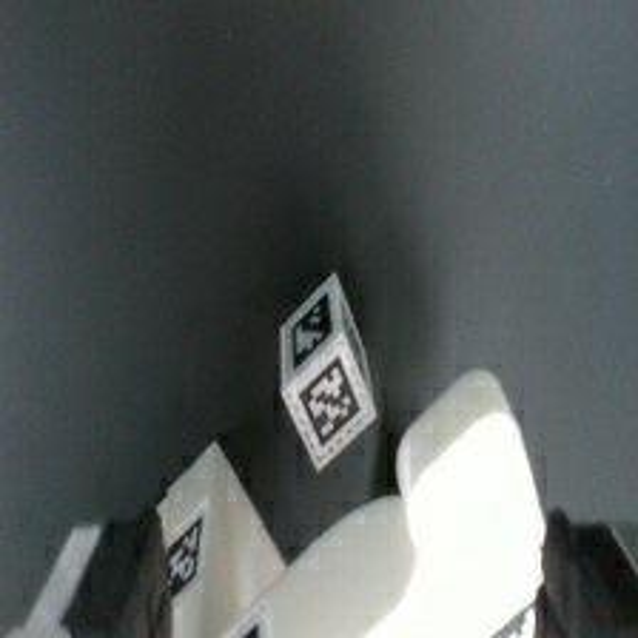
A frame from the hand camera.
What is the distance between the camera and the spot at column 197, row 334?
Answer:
8.3in.
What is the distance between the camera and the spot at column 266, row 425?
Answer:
9.0in.
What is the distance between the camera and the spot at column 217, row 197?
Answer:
7.6in.
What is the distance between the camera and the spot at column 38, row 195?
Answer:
7.3in.
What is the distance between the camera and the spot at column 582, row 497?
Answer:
10.7in.
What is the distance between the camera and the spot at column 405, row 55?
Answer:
7.3in.
